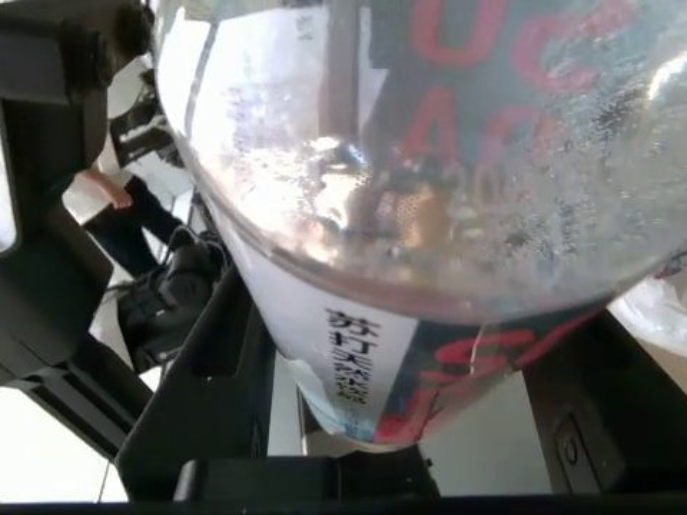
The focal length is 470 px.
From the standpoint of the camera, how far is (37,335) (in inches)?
9.20

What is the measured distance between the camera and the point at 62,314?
0.23m

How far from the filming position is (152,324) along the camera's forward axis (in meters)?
0.64

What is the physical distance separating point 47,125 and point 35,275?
7.7cm

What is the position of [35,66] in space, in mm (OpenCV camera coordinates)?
(-97, -60, 147)

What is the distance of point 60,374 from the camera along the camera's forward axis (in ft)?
0.84

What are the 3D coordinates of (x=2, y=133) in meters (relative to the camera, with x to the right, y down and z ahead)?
(-0.125, -0.045, 0.171)

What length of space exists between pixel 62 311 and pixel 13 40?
136 mm

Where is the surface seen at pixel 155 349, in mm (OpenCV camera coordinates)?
(-263, 130, 657)

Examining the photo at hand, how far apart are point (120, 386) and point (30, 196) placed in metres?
0.13

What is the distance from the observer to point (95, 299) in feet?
0.80

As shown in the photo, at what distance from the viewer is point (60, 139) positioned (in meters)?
0.19

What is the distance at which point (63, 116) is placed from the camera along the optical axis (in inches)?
7.09

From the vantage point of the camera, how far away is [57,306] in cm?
23.2

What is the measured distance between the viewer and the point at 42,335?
0.23 meters
